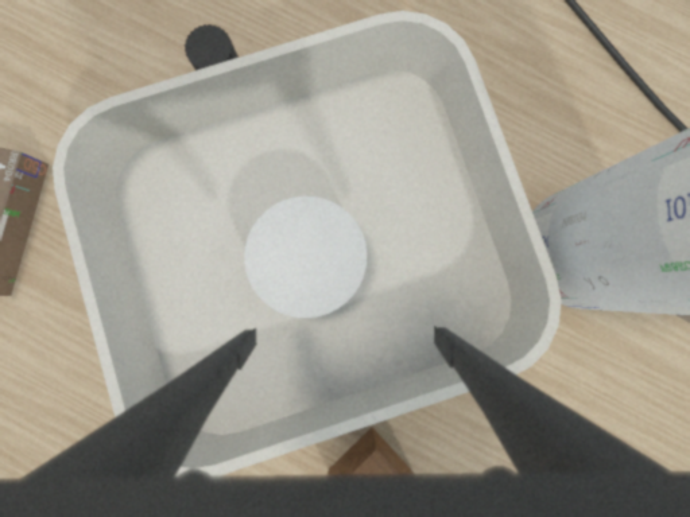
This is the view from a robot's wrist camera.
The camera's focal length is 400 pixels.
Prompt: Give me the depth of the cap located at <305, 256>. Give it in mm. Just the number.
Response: 189

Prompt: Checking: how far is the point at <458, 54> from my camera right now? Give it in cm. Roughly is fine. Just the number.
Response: 19

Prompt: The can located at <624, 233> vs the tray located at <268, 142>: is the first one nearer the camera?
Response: Yep.

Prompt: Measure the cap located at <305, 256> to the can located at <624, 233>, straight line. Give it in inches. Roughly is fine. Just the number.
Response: 5

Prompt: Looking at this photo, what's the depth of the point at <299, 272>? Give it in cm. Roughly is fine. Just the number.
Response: 19

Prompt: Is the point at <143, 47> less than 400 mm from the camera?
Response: Yep.

